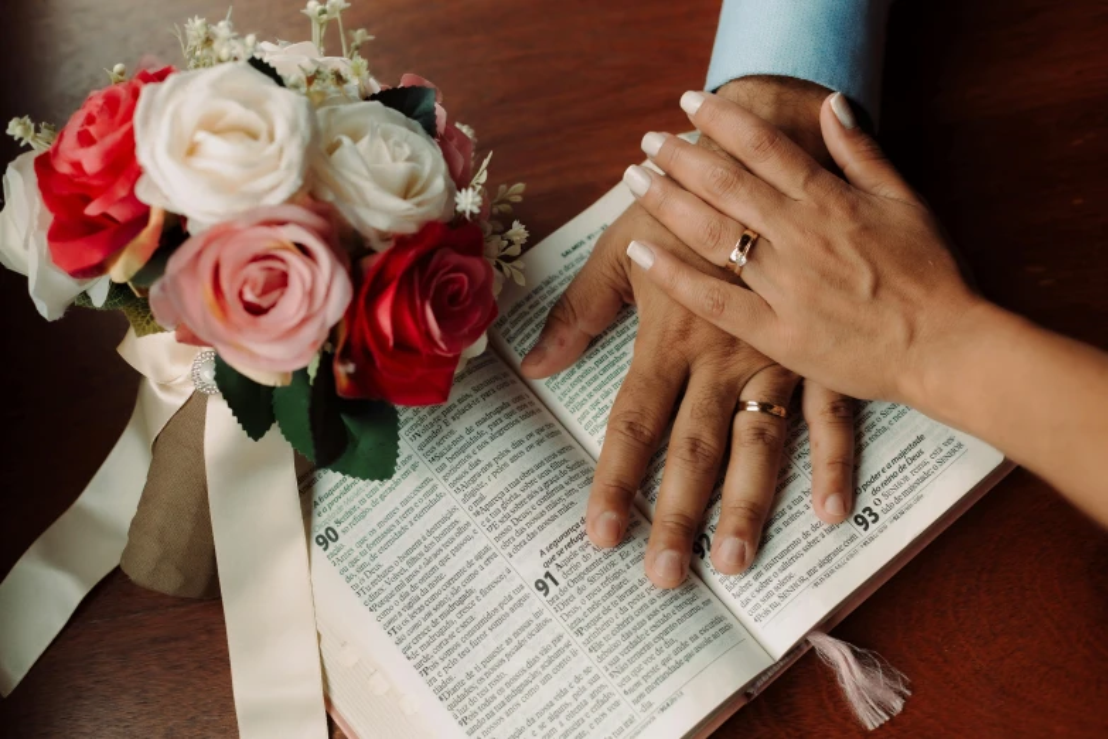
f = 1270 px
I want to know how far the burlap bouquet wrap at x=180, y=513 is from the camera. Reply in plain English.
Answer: Depth: 53.9 centimetres.
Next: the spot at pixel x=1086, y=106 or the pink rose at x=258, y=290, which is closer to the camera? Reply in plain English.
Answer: It looks like the pink rose at x=258, y=290 is nearer.
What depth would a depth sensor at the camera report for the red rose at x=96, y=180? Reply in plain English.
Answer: It's roughly 43.8 centimetres from the lens.
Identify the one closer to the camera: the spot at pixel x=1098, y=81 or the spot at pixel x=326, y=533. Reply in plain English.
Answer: Going with the spot at pixel x=326, y=533.
